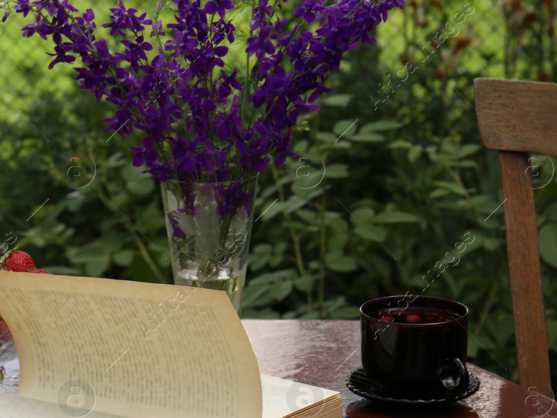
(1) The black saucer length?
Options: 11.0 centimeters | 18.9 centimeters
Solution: 11.0 centimeters
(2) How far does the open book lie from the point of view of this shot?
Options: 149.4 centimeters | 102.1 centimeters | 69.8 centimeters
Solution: 102.1 centimeters
